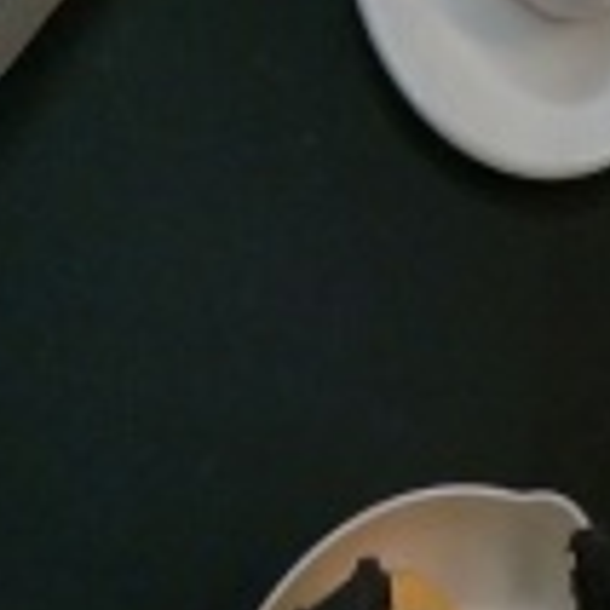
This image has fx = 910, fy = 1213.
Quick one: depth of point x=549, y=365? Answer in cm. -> about 23.4 centimeters
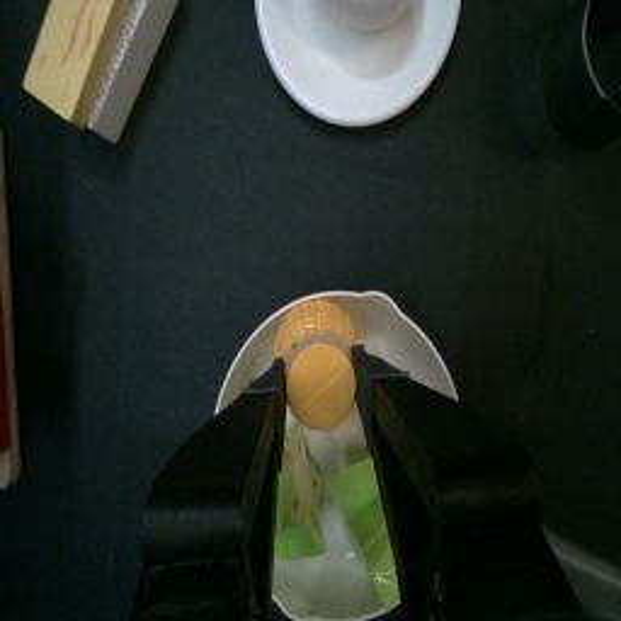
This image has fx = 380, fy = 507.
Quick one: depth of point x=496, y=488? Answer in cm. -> about 7.1 centimeters
